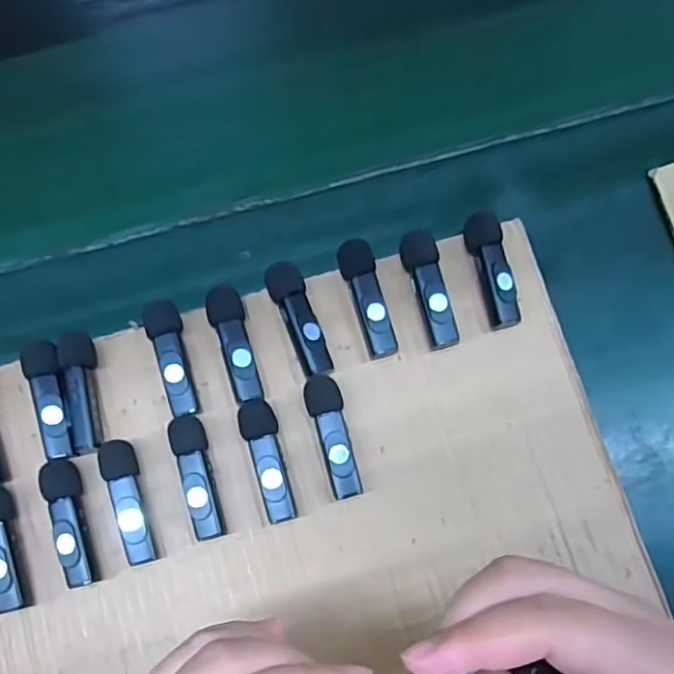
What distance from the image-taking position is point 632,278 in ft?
1.261

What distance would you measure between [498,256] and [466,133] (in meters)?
0.126

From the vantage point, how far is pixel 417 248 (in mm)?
341

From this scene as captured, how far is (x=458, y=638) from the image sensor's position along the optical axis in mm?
162

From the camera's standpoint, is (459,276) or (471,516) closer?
(471,516)

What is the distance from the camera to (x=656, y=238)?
0.393m

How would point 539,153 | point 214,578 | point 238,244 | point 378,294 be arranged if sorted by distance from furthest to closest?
point 539,153, point 238,244, point 378,294, point 214,578

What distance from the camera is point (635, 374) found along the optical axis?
1.208 ft

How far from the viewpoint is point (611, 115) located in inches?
17.45

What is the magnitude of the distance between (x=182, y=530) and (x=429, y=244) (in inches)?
8.05

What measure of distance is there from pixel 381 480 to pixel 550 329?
12.8 cm

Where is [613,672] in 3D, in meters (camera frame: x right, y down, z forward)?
(0.077, 0.093, 0.151)

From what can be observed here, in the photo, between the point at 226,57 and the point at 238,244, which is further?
the point at 226,57

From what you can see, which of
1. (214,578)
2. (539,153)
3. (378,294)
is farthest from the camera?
(539,153)

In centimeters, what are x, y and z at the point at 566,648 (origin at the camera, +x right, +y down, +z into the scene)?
(6.5, 8.8, 15.5)

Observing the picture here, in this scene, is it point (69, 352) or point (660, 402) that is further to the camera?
point (660, 402)

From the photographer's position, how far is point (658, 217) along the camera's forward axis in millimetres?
397

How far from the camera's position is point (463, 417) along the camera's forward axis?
0.324 meters

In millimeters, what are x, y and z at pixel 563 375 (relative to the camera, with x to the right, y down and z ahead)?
(124, 25, 335)

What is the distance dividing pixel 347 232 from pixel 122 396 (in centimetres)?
16.6

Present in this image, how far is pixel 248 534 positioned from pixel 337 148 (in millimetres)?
265

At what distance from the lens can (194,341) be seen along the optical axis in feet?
1.093

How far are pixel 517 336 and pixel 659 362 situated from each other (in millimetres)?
100
